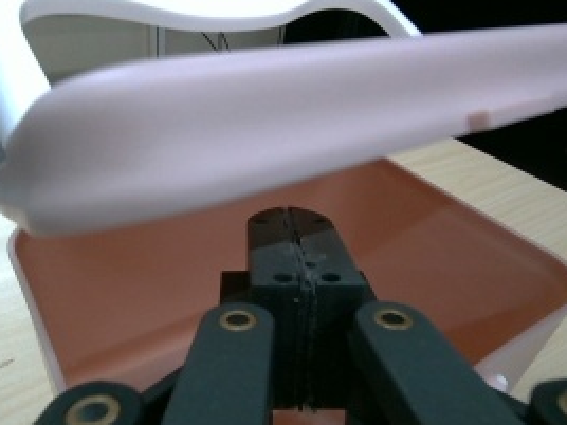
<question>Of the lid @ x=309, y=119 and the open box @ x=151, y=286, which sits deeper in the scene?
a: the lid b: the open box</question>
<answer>b</answer>
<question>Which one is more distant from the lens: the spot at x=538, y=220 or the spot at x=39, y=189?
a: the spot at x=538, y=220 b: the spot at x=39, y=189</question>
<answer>a</answer>
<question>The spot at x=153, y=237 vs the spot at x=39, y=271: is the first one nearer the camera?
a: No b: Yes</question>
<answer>a</answer>
